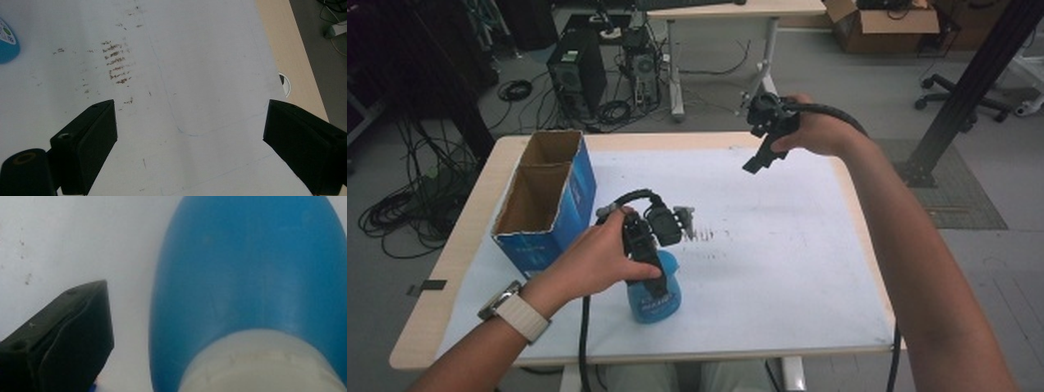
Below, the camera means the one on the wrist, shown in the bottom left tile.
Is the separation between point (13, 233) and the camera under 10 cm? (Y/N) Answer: N.
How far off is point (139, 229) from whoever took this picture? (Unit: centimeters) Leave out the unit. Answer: 23.1
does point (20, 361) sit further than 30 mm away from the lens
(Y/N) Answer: Y.
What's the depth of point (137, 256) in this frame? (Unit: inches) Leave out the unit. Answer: 9.4
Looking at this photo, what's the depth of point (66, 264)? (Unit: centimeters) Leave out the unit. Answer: 25.0
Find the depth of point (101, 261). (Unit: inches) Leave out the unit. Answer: 9.6
